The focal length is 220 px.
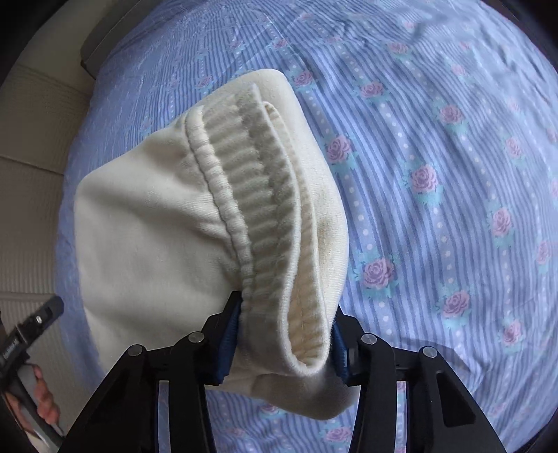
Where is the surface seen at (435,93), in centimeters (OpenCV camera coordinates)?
(12.6, -12.0, 11.1)

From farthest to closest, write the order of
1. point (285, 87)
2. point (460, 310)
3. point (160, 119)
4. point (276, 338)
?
point (160, 119)
point (285, 87)
point (460, 310)
point (276, 338)

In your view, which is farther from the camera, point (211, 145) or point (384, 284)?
point (384, 284)

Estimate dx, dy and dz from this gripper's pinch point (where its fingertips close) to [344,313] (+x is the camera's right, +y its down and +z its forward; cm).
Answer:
(4.2, 1.4, 0.7)

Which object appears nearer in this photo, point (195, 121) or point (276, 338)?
point (276, 338)

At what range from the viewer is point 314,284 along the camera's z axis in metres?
0.090

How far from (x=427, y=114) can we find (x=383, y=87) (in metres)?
0.043

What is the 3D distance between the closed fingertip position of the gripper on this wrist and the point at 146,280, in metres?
0.099

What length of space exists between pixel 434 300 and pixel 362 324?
0.176 feet

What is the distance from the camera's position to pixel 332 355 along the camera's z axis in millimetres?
85

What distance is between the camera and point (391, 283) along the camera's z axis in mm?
127

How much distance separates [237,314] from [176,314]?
5.7 cm

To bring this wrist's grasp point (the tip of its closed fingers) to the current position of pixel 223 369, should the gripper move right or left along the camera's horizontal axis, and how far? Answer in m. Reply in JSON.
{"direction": "left", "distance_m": 0.024}

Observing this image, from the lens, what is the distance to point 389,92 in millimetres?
129

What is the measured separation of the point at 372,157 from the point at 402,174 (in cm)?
2.5

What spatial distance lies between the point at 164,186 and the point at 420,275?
176mm

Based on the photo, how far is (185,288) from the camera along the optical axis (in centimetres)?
12.5

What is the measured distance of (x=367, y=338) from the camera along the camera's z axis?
0.076 metres

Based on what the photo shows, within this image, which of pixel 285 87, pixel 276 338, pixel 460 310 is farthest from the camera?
pixel 285 87

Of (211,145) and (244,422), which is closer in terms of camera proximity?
(211,145)

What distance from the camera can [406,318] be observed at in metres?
0.122

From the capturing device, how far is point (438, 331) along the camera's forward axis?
0.366ft

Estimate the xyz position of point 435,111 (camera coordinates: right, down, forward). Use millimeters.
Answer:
(121, -101, 113)

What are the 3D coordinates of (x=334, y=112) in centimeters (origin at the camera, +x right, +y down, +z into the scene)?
(4.2, -10.0, 14.4)

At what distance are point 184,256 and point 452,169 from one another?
0.193 metres

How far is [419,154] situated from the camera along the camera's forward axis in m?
0.121

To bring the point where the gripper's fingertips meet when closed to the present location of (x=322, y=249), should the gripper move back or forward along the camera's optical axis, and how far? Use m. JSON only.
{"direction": "back", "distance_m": 0.026}
